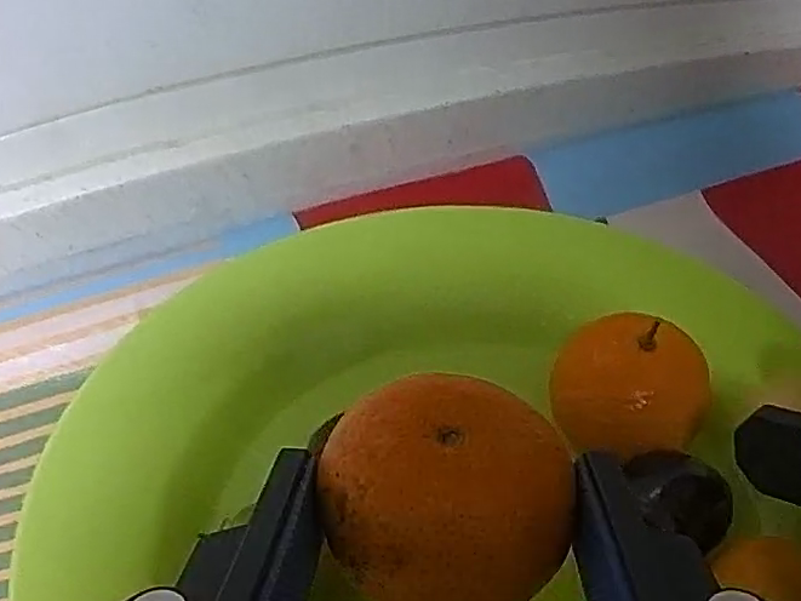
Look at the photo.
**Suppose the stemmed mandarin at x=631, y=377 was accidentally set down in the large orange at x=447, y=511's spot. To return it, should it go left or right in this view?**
right

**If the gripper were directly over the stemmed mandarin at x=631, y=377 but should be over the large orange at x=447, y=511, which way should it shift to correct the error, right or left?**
left

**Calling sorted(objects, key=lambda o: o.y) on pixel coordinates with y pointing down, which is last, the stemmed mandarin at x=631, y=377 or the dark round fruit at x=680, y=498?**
the dark round fruit

